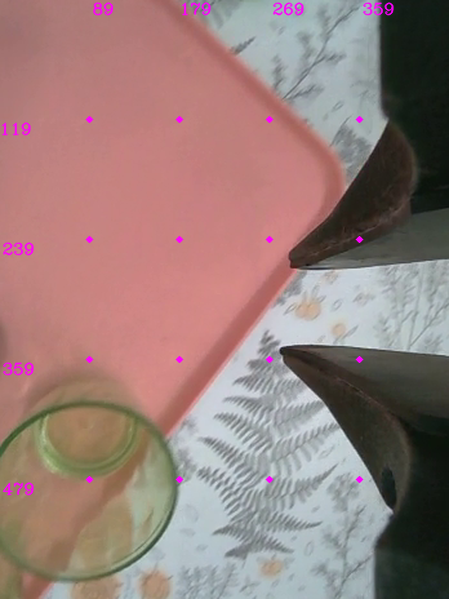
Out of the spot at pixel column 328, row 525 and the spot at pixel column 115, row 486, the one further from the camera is the spot at pixel column 328, row 525.
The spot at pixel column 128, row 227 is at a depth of 305 millimeters.
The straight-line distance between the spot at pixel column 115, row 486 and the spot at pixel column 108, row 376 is 69 millimeters.
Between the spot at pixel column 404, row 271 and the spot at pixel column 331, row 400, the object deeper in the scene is the spot at pixel column 404, row 271.
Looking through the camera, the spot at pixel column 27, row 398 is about 301 millimeters away.
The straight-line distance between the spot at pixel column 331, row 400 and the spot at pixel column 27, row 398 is 242 millimeters.
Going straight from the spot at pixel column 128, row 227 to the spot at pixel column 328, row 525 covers 250 millimeters.
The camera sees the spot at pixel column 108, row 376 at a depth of 310 millimeters.
